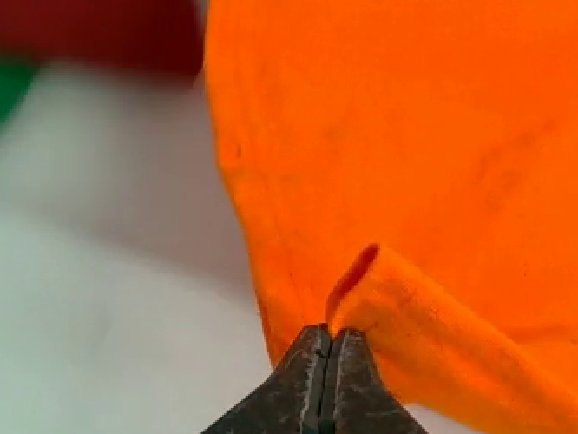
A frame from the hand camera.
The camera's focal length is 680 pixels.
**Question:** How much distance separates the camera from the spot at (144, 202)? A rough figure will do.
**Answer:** Around 16 in

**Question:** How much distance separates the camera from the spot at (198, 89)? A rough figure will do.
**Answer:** Around 18 in

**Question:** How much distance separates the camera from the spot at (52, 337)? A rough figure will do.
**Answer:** Around 15 in

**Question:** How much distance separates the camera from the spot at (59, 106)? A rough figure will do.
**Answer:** Around 16 in

